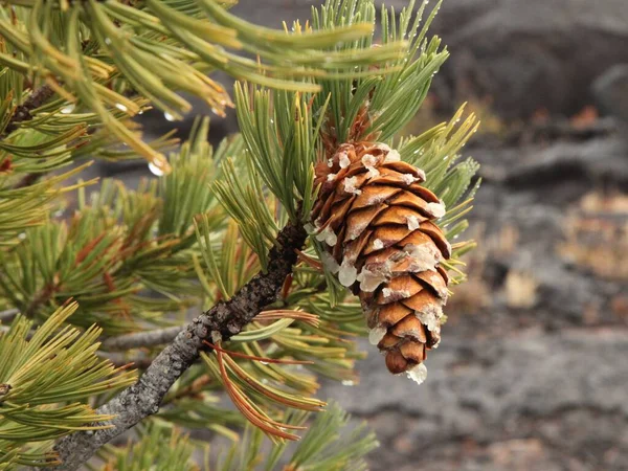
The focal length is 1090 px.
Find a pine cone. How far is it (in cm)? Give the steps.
Pixel: (385, 247)
Edge pixels: (354, 144), (423, 379)
Size in the image = sqrt((423 - 354)^2 + (379 - 144)^2) = 245 px
Physical size ≈ 10.0 cm
Depth = focal length * physical size / size in the image = 1090 * 10.0 / 245 = 44.5 cm
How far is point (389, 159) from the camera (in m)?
0.46
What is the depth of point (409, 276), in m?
0.44
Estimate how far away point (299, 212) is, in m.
0.47
